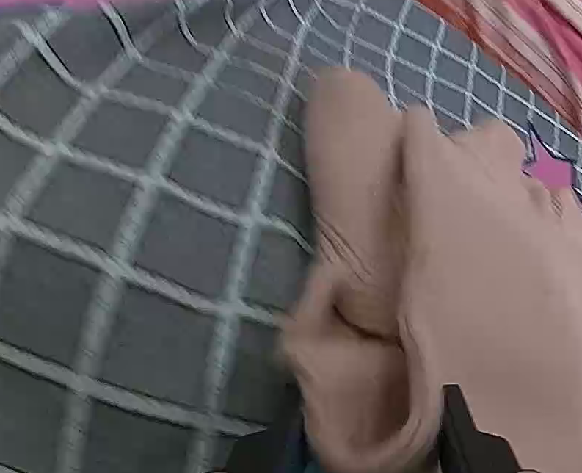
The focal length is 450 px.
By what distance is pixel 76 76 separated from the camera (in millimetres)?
178

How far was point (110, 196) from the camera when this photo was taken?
0.503 feet

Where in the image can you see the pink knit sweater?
(525, 302)

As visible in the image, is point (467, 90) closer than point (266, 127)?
No

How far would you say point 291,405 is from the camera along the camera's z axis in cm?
10.9

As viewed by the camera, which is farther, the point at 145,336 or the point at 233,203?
the point at 233,203

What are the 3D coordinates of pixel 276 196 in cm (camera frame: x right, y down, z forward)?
(-0.6, -1.7, 18.8)

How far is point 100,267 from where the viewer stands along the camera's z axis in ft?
0.455

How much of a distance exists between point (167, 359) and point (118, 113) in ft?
0.342

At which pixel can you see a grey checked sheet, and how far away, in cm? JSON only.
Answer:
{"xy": [11, 228], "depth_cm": 13.0}

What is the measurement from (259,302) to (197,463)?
0.059 meters

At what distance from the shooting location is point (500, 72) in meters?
0.423

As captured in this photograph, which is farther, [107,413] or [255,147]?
[255,147]

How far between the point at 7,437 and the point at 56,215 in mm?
73

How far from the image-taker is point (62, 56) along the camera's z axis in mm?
173

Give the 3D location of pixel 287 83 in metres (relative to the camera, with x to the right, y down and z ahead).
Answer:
(-0.004, -0.091, 0.259)

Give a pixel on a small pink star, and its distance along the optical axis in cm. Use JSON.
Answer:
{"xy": [551, 169], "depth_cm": 40.9}

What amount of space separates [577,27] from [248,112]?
0.440 m

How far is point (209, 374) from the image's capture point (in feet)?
0.453

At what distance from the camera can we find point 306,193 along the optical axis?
19.9 cm
